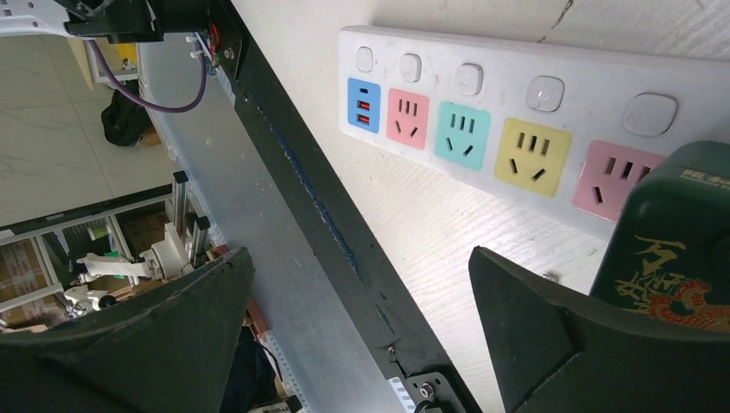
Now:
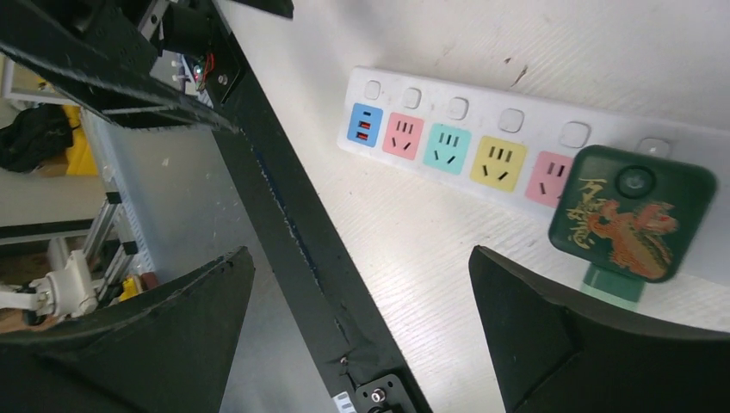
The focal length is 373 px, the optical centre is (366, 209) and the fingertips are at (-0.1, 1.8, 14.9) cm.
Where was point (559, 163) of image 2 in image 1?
[624, 158]
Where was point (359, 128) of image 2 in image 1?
[358, 109]
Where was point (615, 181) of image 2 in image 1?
[704, 249]
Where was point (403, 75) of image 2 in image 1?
[396, 35]
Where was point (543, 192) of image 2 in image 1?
[599, 200]
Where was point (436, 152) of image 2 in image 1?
[448, 140]
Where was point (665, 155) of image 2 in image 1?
out of view
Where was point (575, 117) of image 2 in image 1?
[650, 84]
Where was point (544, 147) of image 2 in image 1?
[598, 135]
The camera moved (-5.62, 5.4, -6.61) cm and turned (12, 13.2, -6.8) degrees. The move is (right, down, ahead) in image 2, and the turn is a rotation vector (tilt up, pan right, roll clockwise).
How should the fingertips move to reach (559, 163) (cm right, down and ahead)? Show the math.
Same point in image 1: (624, 158)
Lens distortion: small
With the camera's turn undone = (624, 158) rotated by (-12, -13.2, 6.8) degrees = (512, 261)
Parallax in y = 261 - 163 = 98 px
Pixels from centre = 261 - 209 = 52 px
Depth = (focal length · move down - pixels from centre · move ahead) / parallax = (373 · 5.4 - 52 · (-6.61)) / 98 = (2014.2 - (-343.72)) / 98 = 2357.92 / 98 = 24.1 cm
Right of the camera ≈ 12.7 cm
Down from the camera ≈ -3.0 cm
From the fingertips = (right, down, depth) - fingertips = (12.7, -3.0, 24.1) - (-0.1, 1.8, 14.9) = (12.8, -4.8, 9.2) cm
Is that point where the fingertips would close? no
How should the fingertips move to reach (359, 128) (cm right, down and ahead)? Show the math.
Same point in image 1: (358, 109)
Lens distortion: small
With the camera's turn undone = (358, 109) rotated by (-12, -13.2, 6.8) degrees = (279, 183)
Parallax in x = 279 - 359 = -80 px
Pixels from centre = 279 - 366 = -87 px
Depth = (focal length · move right - pixels from centre · move ahead) / parallax = (373 · (-5.62) - (-87) · (-6.61)) / (-80) = (-2096.26 - 575.07) / (-80) = -2671.33 / (-80) = 33.4 cm
Right of the camera = (x - centre x) · depth / focal length = (359 - 366) · 33.4 / 373 = -0.6 cm
Down from the camera = (y - centre y) · depth / focal length = (128 - 209) · 33.4 / 373 = -7.3 cm
From the fingertips = (right, down, depth) - fingertips = (-0.6, -7.3, 33.4) - (-0.1, 1.8, 14.9) = (-0.5, -9.1, 18.5) cm
Is that point where the fingertips would close? no
